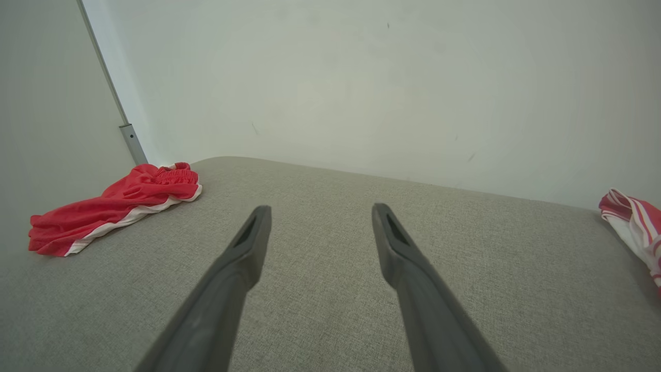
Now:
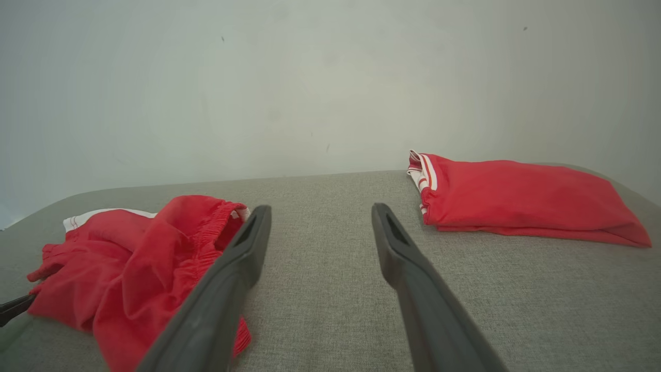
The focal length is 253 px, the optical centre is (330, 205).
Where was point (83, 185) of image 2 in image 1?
[223, 149]
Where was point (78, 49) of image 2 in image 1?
[250, 27]
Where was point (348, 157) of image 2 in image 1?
[495, 175]
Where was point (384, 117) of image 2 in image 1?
[561, 137]
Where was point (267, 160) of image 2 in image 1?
[398, 160]
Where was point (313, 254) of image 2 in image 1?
[498, 294]
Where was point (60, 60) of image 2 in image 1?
[232, 35]
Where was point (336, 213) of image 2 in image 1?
[516, 247]
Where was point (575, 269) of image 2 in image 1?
out of view
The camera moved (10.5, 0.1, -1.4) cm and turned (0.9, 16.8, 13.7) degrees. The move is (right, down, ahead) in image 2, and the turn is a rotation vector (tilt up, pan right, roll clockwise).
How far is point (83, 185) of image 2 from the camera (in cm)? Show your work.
Same point in image 1: (223, 149)
Lens distortion: too large to triangulate
Estimated depth ≈ 69.8 cm
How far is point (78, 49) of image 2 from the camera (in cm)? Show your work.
Same point in image 1: (250, 27)
Lens distortion: too large to triangulate
Estimated depth ≈ 51.9 cm
